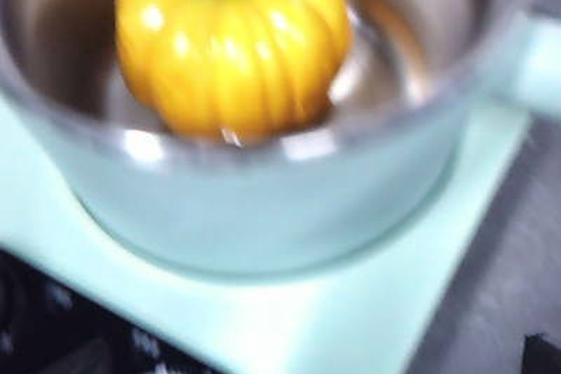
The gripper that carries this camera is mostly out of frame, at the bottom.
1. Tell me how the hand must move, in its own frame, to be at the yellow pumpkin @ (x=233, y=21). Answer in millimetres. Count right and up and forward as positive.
(-26, 55, 103)
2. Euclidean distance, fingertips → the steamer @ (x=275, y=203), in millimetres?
48
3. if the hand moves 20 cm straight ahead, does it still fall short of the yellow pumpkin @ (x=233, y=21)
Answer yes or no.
no
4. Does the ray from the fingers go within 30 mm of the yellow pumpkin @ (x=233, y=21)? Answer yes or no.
no
